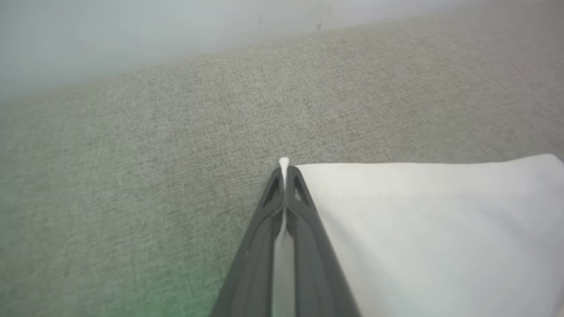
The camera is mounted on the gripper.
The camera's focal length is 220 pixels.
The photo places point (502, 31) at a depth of 17.2 centimetres.
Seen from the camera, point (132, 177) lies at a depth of 9.0 centimetres.
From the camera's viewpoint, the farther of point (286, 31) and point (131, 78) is point (286, 31).
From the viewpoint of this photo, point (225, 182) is 9.1 centimetres away.
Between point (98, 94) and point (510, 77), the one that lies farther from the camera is point (510, 77).
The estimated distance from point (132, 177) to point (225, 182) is 4.0 centimetres.
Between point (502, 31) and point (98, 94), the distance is 30.6 centimetres.
